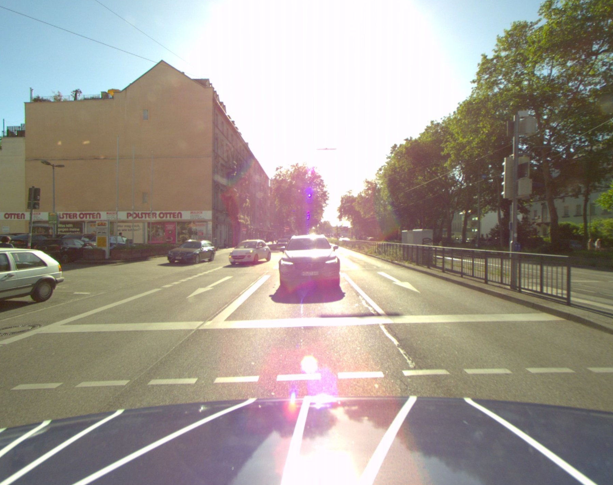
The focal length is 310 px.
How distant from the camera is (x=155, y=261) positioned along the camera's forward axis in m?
21.2

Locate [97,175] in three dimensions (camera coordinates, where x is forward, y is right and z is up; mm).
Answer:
(38275, -25698, 8260)

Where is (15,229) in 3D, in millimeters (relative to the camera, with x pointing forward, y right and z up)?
(40038, -37286, 1590)

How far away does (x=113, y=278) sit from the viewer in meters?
13.7

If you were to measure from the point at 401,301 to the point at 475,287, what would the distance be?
261 cm

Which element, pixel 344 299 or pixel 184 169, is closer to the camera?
pixel 344 299

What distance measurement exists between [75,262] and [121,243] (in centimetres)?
467

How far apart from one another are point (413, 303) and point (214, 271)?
38.3 ft

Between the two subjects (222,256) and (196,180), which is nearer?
(222,256)

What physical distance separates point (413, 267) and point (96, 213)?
39.4 m

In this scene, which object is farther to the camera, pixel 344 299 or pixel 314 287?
pixel 314 287

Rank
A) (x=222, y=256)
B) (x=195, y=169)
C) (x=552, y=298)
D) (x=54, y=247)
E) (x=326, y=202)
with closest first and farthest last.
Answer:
(x=552, y=298) → (x=54, y=247) → (x=222, y=256) → (x=195, y=169) → (x=326, y=202)

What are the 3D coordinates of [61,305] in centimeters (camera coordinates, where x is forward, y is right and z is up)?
(858, -672, -171)

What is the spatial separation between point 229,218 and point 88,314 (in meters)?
36.8

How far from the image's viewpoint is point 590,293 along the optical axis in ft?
27.3

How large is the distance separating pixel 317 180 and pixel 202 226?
144ft

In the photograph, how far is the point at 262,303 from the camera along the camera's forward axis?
8183 millimetres

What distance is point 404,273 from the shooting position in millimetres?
13304

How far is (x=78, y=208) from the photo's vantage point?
3871cm

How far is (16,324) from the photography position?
6.83 metres

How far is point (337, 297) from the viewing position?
8587mm

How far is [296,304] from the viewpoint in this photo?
26.2 feet

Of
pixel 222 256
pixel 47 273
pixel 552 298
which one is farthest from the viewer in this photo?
pixel 222 256
